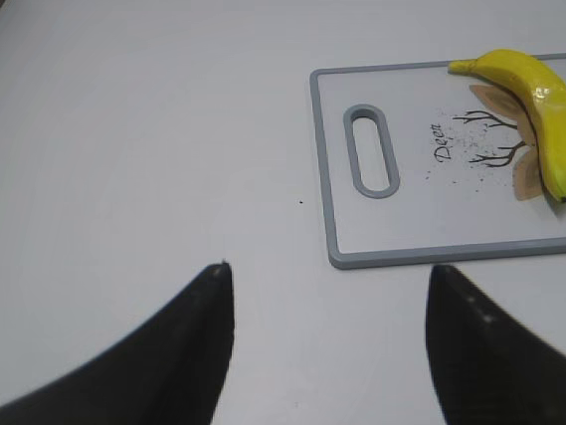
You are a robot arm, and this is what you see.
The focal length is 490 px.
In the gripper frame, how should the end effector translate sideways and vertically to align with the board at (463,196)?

right 11.3 cm; down 8.9 cm

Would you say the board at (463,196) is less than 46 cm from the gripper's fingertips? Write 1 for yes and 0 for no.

1

